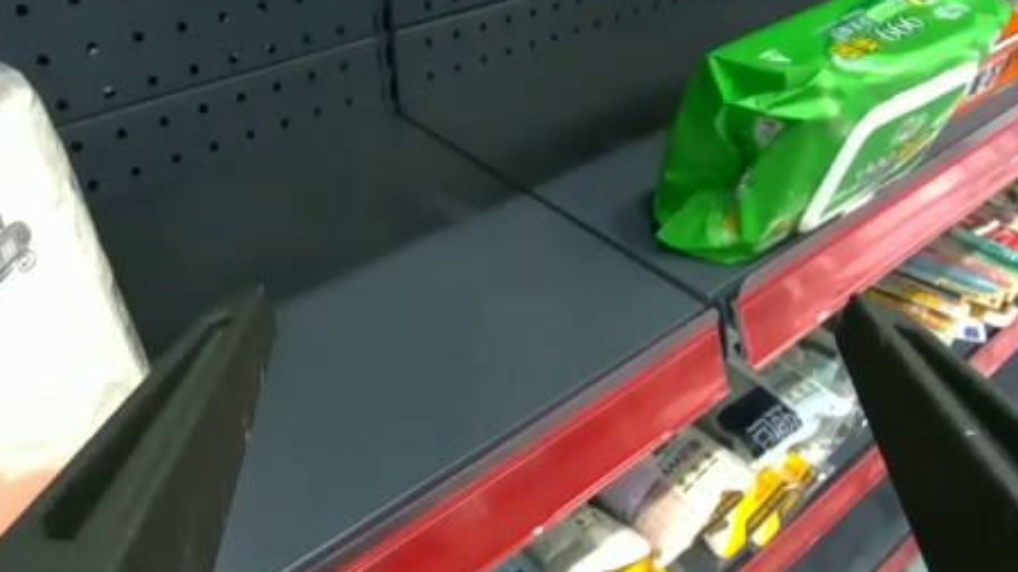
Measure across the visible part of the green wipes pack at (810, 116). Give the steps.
True size ~ 20.9 cm
Opposite edges: (654, 191), (1007, 22)
Size in the image = sqrt((1007 - 654)**2 + (191 - 22)**2) = 391 px
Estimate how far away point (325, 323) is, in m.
0.373
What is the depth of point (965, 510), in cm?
9.3
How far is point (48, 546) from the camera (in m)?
0.077
